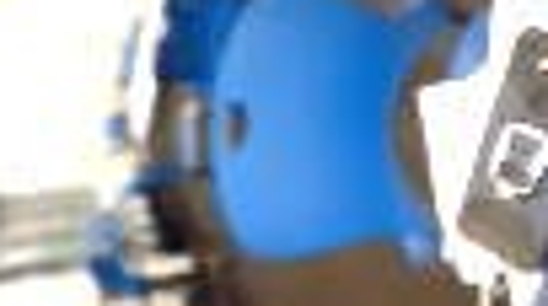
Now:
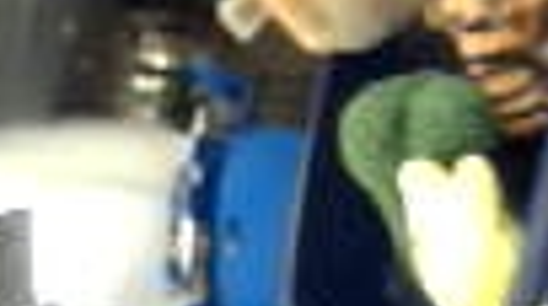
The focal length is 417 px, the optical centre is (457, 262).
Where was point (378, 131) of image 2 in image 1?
moved
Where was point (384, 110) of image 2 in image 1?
moved
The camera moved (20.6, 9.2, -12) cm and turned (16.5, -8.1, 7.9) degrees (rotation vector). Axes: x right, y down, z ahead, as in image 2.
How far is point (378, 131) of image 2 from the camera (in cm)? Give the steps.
Same point in image 1: it moved, so can't triangulate
Depth by eye: about 18.9 cm
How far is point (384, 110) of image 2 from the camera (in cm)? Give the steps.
Same point in image 1: it moved, so can't triangulate
Depth by eye: about 18.9 cm
